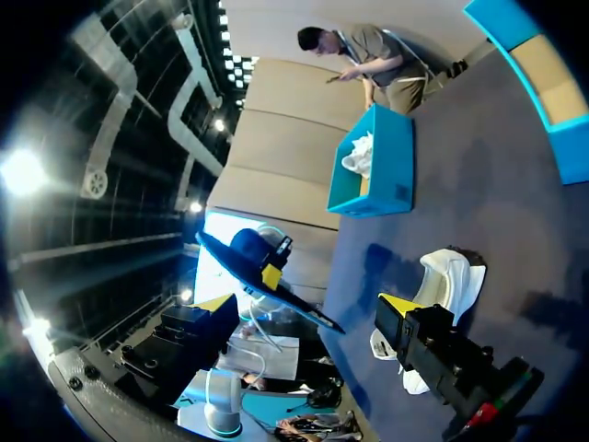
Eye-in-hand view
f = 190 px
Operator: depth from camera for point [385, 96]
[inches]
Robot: approximately 39.1in
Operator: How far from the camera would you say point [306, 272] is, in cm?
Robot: approximately 221.2cm
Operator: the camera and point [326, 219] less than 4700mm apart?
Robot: yes
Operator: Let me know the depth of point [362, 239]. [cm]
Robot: approximately 74.3cm
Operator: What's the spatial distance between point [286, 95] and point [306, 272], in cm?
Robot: approximately 227.1cm
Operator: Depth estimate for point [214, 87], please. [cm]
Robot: approximately 393.6cm
